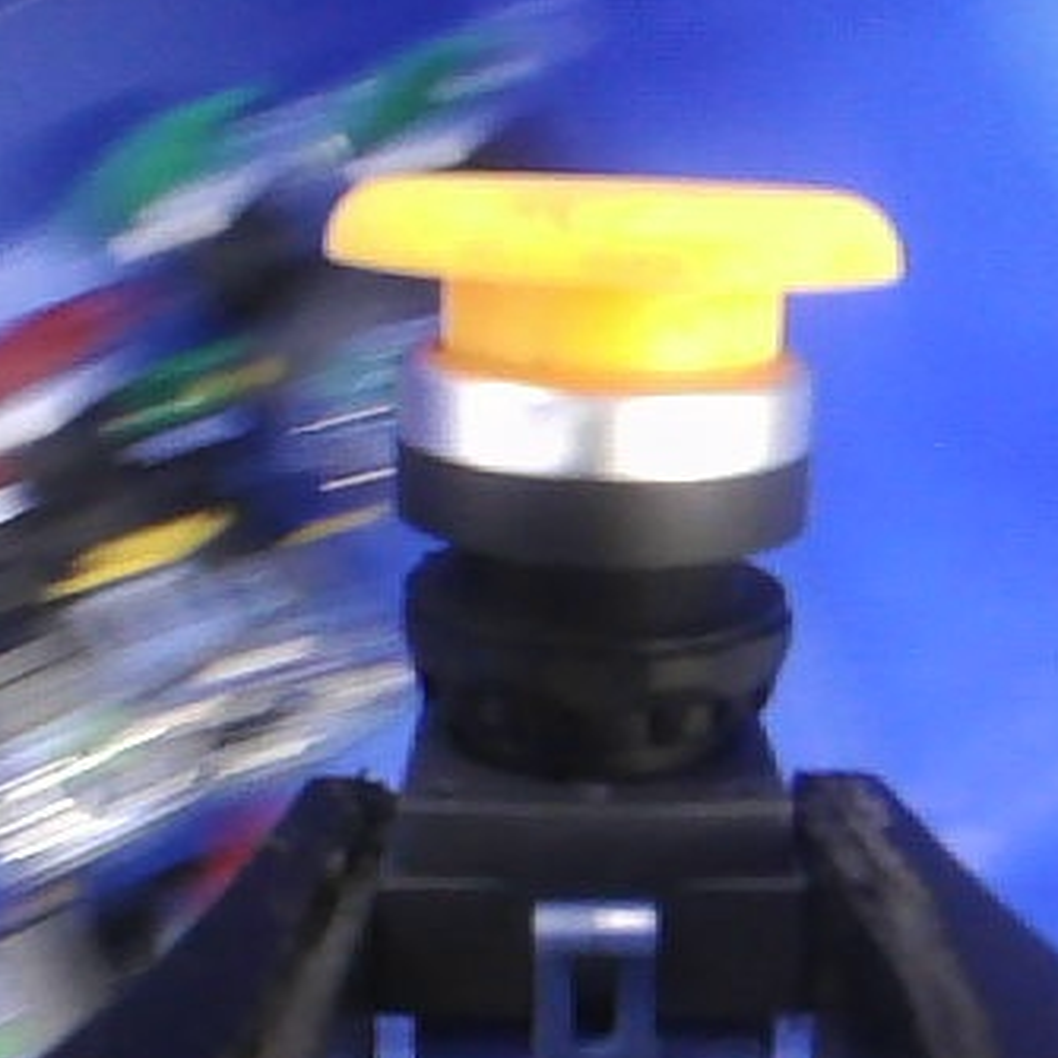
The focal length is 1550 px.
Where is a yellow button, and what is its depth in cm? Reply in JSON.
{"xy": [584, 280], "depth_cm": 9.8}
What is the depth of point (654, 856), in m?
0.11
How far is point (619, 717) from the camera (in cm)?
10.6
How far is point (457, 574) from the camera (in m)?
0.11
